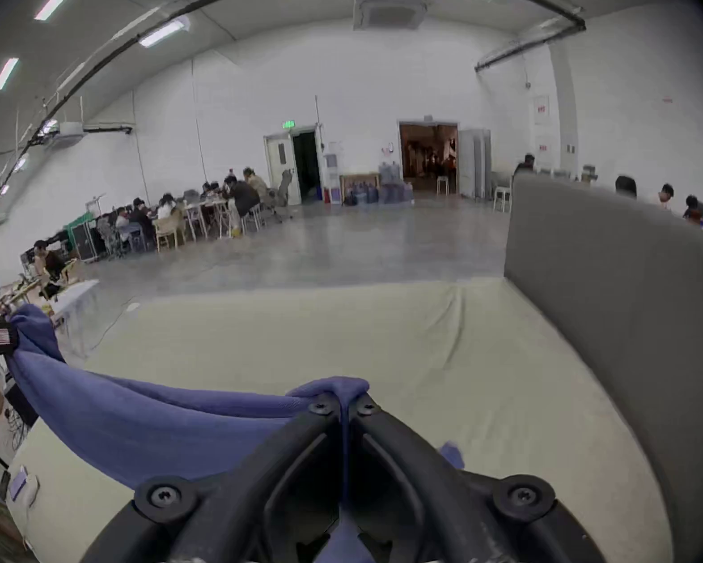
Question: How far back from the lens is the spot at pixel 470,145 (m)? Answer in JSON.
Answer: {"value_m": 5.19}

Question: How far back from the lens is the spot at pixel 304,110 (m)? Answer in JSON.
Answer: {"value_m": 5.49}

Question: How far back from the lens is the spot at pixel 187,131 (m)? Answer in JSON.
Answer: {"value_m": 5.45}

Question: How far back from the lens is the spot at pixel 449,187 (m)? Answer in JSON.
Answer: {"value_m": 6.82}

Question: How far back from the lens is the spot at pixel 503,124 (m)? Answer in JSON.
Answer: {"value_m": 5.49}

